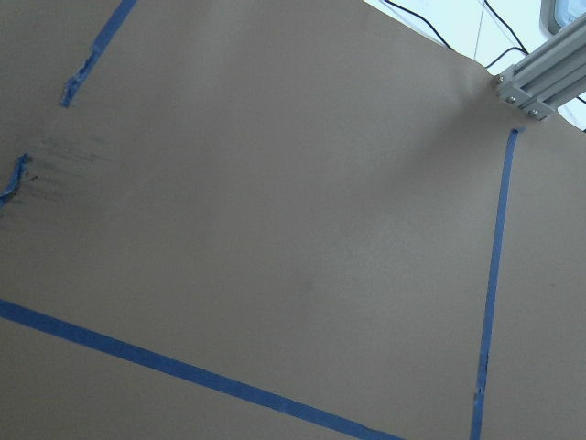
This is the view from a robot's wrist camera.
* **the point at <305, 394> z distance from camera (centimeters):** 31.1
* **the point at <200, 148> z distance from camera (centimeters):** 33.9
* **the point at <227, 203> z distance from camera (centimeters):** 33.4
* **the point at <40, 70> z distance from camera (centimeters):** 31.4
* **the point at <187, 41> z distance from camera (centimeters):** 36.3
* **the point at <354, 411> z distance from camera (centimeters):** 31.9
